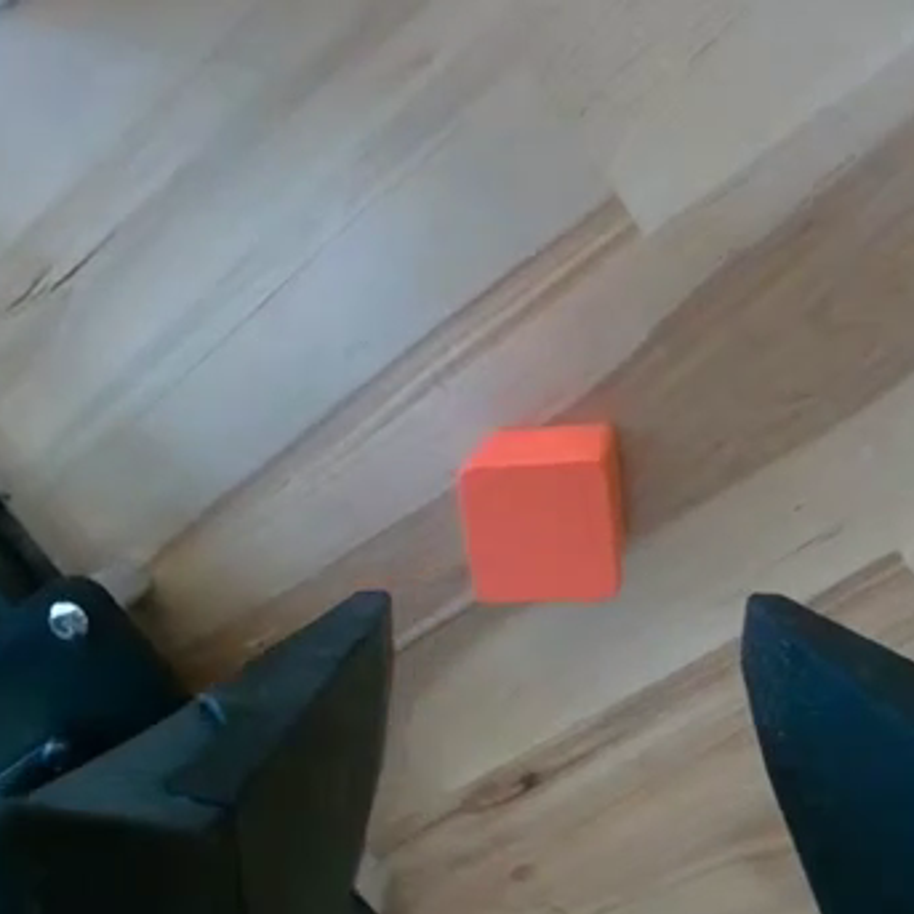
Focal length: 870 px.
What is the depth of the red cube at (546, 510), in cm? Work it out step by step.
Actual size ≈ 3.2 cm
Endpoints: (460, 516), (623, 506)
Size in the image = sqrt((623 - 460)^2 + (516 - 506)^2) = 163 px
Depth = focal length * actual size / size in the image = 870 * 3.2 / 163 = 17.1 cm
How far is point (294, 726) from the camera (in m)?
0.07
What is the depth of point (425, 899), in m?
0.24
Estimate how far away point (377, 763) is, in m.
0.10
